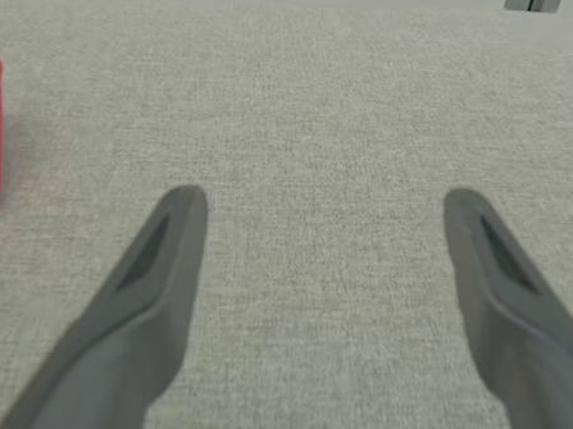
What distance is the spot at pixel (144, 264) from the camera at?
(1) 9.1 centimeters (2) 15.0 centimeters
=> 1
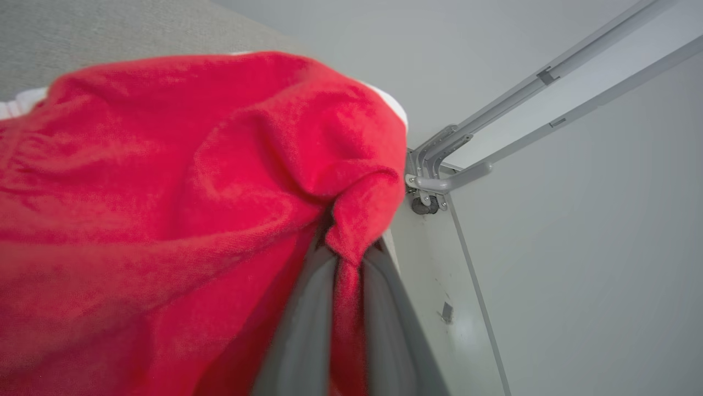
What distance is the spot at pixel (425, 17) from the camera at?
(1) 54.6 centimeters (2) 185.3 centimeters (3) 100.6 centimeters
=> 1
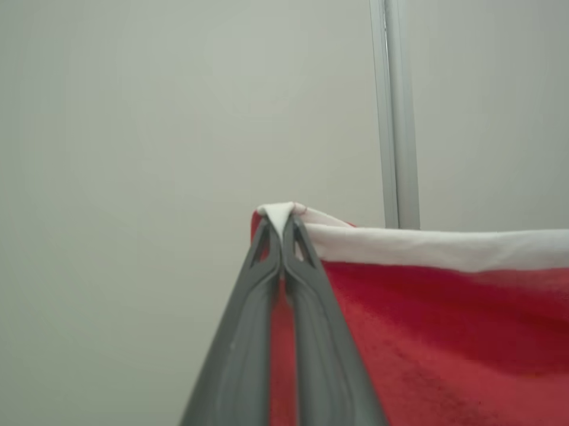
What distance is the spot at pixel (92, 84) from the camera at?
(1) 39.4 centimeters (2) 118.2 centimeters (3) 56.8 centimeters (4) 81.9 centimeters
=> 1
